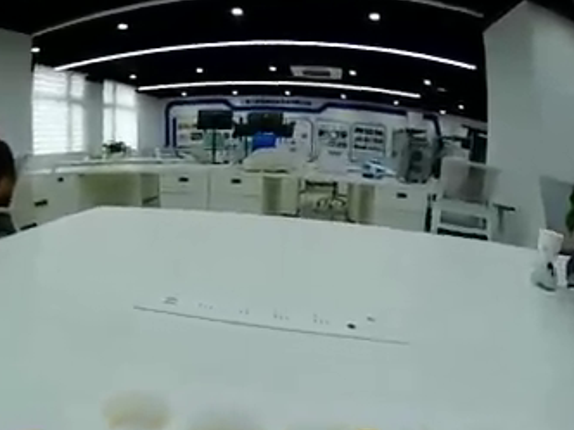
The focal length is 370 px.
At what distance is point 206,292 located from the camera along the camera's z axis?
0.426 metres

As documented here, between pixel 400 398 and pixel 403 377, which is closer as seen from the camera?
pixel 400 398

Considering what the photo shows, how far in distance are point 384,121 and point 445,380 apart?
247.74 inches

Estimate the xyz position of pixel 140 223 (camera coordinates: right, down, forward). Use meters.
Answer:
(-0.333, 0.015, 0.792)

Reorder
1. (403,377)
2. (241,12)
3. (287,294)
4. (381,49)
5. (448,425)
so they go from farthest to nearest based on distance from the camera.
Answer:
(381,49)
(241,12)
(287,294)
(403,377)
(448,425)

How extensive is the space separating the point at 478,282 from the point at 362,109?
5939mm

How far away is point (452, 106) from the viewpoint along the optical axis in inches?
235.37

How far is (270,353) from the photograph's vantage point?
30.4 centimetres

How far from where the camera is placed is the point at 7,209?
1608mm

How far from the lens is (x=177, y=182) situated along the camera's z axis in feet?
8.754

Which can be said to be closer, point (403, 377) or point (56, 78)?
point (403, 377)

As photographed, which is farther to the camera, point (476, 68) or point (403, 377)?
point (476, 68)

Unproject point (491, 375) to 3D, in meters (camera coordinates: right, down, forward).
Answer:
(0.205, 0.138, 0.285)

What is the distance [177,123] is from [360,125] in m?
3.125

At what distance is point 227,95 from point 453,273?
19.615 ft

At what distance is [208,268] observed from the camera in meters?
0.512

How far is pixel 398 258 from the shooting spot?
654 mm

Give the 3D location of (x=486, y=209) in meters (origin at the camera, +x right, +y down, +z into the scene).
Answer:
(1.573, -0.096, 2.555)

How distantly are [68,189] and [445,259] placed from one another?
3.039 metres

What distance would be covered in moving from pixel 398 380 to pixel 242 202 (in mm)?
2395

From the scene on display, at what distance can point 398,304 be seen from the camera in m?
0.436

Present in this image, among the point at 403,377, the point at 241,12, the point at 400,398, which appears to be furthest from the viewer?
the point at 241,12

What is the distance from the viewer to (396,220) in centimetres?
256.7
